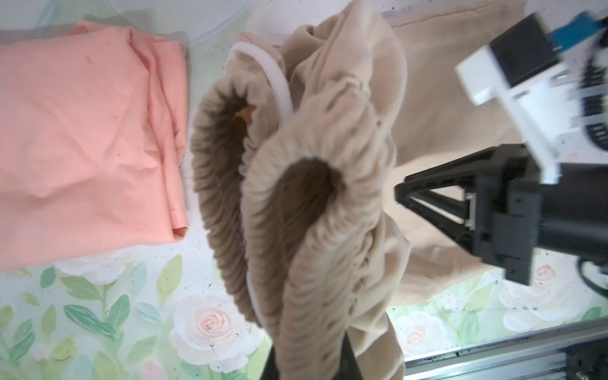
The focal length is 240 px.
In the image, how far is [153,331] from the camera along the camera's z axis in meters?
0.315

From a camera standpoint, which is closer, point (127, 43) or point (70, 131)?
point (127, 43)

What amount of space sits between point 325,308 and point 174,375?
368 millimetres

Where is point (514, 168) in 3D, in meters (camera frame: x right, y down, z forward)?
(0.142, -0.014, 0.157)

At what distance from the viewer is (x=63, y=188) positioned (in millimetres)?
257

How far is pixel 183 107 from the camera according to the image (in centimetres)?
26.7

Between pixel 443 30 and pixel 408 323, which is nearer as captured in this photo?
pixel 443 30

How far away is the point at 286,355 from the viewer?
0.208ft

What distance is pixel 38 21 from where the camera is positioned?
25.4cm

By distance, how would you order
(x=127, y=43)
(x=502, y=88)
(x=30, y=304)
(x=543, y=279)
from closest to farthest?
1. (x=502, y=88)
2. (x=127, y=43)
3. (x=30, y=304)
4. (x=543, y=279)

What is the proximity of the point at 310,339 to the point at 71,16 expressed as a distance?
1.234 ft

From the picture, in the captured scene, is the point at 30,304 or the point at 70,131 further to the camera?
the point at 30,304

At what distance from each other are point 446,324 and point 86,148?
48.1cm

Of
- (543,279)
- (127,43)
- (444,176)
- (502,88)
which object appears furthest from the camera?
(543,279)

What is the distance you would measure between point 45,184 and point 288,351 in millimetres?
329

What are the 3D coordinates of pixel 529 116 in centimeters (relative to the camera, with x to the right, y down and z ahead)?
(14.1, -4.3, 14.4)

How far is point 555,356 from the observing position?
0.353 m

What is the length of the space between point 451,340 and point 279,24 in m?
0.445

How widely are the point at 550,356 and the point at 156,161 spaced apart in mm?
580

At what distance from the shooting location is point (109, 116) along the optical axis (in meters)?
0.250

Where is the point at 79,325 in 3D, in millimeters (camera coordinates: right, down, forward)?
(-274, 154, 309)

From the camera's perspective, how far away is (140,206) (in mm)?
250

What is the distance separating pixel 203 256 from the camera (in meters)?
0.302
